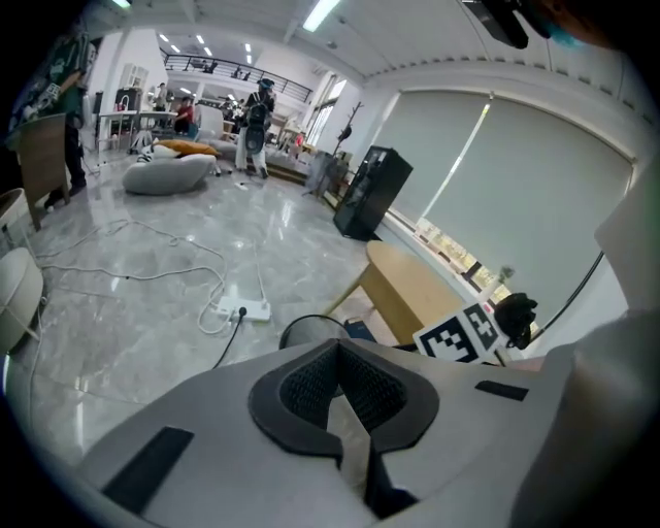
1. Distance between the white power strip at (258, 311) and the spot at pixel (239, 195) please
1436 millimeters
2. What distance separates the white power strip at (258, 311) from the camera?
610 millimeters
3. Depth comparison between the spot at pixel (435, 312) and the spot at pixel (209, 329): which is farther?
The spot at pixel (209, 329)
